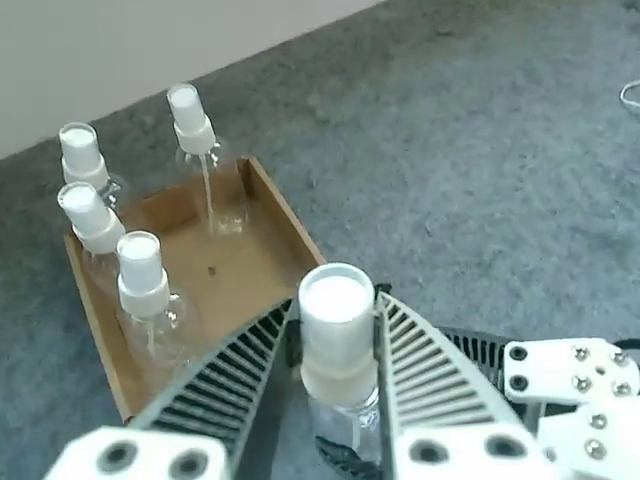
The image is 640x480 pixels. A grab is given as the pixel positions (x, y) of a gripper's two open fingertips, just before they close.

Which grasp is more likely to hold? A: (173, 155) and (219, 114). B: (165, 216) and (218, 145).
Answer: A

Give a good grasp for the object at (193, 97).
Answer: [[148, 127], [243, 130]]

